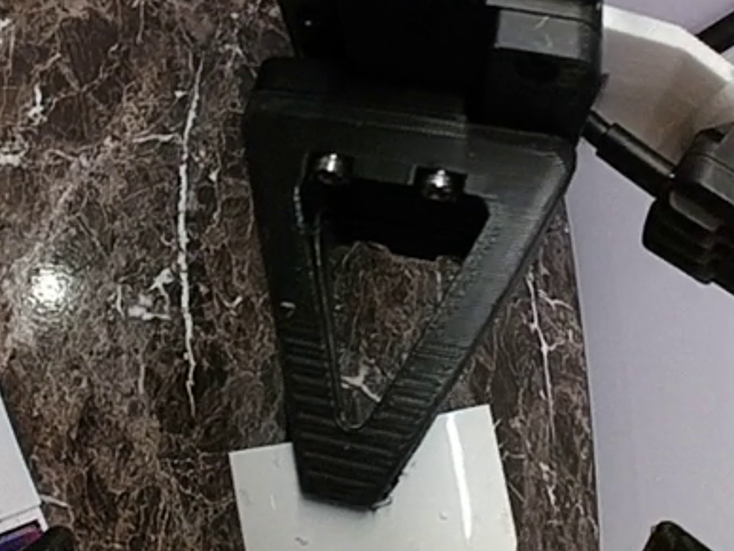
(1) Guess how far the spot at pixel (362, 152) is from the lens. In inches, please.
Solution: 5 inches
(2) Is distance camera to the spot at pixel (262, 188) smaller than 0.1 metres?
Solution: no
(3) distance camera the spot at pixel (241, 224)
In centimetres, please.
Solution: 45 centimetres
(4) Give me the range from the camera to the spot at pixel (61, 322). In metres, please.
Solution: 0.34 metres
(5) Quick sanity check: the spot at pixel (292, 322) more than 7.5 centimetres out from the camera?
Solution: yes
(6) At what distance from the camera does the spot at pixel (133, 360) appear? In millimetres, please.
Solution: 358 millimetres
